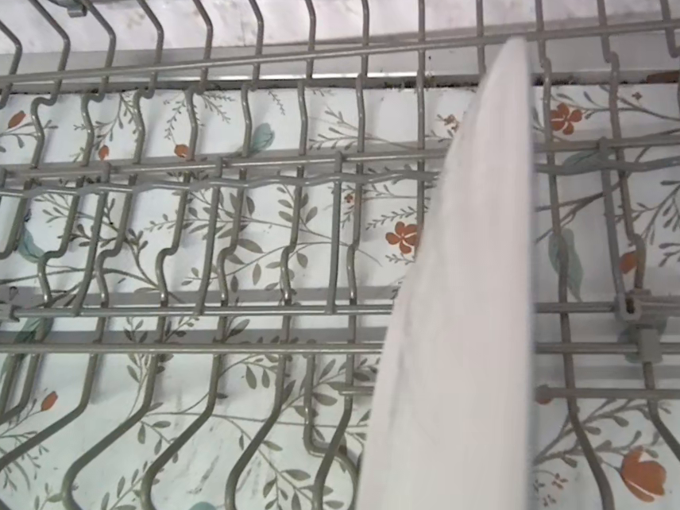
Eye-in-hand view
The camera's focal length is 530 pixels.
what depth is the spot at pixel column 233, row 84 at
It's 28.3 cm away.
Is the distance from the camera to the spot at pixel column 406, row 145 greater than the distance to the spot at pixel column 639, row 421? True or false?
True
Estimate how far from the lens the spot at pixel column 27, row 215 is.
Looks like 28.3 cm.
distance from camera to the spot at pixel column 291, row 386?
Roughly 22.4 cm.
